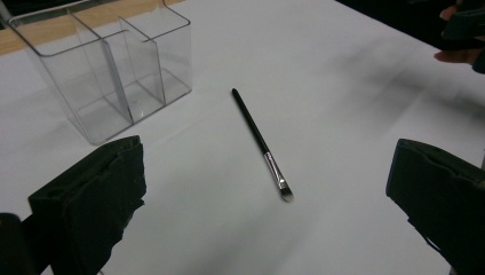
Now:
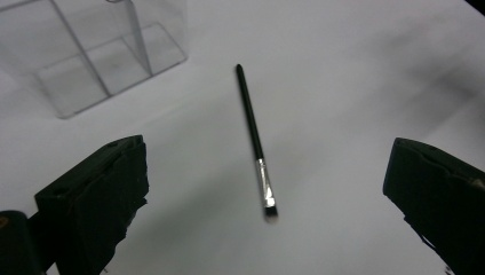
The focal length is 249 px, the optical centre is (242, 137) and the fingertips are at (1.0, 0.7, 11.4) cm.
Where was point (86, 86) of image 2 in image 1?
[113, 118]
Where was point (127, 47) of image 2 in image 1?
[142, 88]
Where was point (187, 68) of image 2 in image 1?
[192, 97]
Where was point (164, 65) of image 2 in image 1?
[173, 97]
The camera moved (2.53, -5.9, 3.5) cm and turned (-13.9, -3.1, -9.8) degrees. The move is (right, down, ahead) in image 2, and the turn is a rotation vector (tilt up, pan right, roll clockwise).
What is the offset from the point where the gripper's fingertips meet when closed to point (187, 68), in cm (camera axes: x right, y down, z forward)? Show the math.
In image 1: (192, 97)
Lens distortion: small
Without the rotation = (192, 97) rotated by (13.9, 3.1, 9.8) degrees = (216, 25)
Parallax in y = 25 - 68 = -43 px
Pixels from centre = 25 - 137 = -112 px
Depth = (focal length × move down - pixels from centre × move ahead) / parallax = (249 × (-5.9) - (-112) × 3.5) / (-43) = (-1469.1 - (-392)) / (-43) = -1077.1 / (-43) = 25.0 cm
Right of the camera = (x - centre x) × depth / focal length = (187 - 242) × 25.0 / 249 = -5.5 cm
Down from the camera = (y - centre y) × depth / focal length = (68 - 137) × 25.0 / 249 = -6.9 cm
Offset = (right, down, depth) - fingertips = (-5.5, -6.9, 25.0) - (1.0, 0.7, 11.4) = (-6.5, -7.6, 13.6) cm
Between the fingers? no
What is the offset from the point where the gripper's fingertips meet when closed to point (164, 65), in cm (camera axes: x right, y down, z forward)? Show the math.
In image 1: (173, 97)
Lens distortion: small
Without the rotation = (173, 97) rotated by (13.9, 3.1, 9.8) degrees = (196, 21)
Parallax in y = 21 - 65 = -44 px
Pixels from centre = 21 - 137 = -116 px
Depth = (focal length × move down - pixels from centre × move ahead) / parallax = (249 × (-5.9) - (-116) × 3.5) / (-44) = (-1469.1 - (-406)) / (-44) = -1063.1 / (-44) = 24.2 cm
Right of the camera = (x - centre x) × depth / focal length = (164 - 242) × 24.2 / 249 = -7.6 cm
Down from the camera = (y - centre y) × depth / focal length = (65 - 137) × 24.2 / 249 = -7.0 cm
Offset = (right, down, depth) - fingertips = (-7.6, -7.0, 24.2) - (1.0, 0.7, 11.4) = (-8.6, -7.7, 12.8) cm
Between the fingers? no
